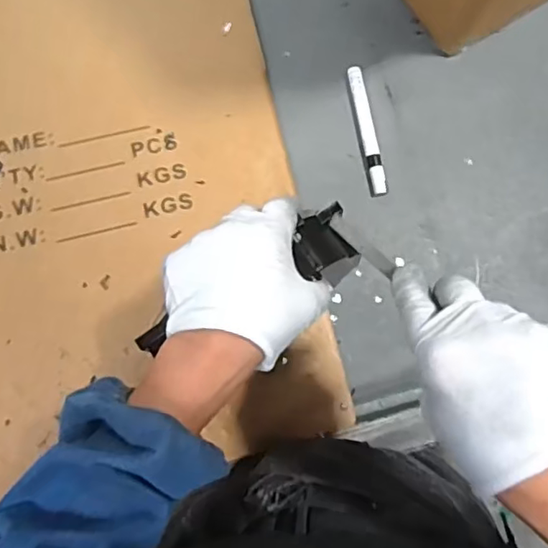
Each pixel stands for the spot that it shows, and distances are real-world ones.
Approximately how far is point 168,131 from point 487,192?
13.41 inches

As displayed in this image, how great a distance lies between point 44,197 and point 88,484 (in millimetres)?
341

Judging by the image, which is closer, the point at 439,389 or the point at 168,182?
the point at 439,389

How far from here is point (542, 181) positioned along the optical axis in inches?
22.76

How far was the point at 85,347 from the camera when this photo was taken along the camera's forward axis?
1.831ft

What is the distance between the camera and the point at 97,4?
59.7 centimetres

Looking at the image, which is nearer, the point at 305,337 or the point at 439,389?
the point at 439,389

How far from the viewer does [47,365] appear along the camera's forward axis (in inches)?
21.83

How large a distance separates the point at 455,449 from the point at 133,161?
0.42m

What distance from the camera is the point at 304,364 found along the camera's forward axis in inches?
21.47

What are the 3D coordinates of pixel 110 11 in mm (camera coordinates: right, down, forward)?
(-174, -284, 597)

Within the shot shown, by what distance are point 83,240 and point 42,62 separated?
0.20 m

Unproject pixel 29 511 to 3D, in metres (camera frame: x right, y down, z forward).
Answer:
(-0.130, 0.125, 0.329)

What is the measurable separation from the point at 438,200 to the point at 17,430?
0.46 m

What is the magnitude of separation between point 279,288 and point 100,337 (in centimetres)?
27.3

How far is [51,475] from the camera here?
0.33m

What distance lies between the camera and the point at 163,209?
22.39 inches

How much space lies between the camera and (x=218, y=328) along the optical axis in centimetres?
33.8

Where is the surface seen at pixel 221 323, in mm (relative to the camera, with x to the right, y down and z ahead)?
(-29, 27, 338)

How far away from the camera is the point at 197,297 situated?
34.6 cm
